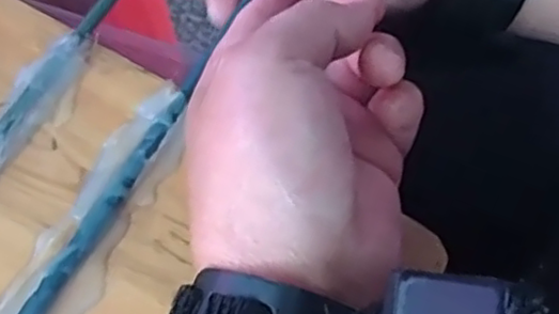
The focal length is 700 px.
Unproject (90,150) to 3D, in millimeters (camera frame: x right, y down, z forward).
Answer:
(-71, -3, 259)

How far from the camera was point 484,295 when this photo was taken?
6.10 inches

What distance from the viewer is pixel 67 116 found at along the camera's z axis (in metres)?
0.266

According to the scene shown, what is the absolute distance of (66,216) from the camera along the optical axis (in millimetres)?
247

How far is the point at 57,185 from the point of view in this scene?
0.252m

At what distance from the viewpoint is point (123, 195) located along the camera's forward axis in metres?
0.248

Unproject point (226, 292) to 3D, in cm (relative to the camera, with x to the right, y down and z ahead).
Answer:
(-1.4, 3.4, 17.5)

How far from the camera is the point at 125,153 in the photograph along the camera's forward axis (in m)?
0.254

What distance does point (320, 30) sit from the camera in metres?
0.210

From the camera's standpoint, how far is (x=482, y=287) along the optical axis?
156 millimetres

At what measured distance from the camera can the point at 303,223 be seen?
0.595 ft
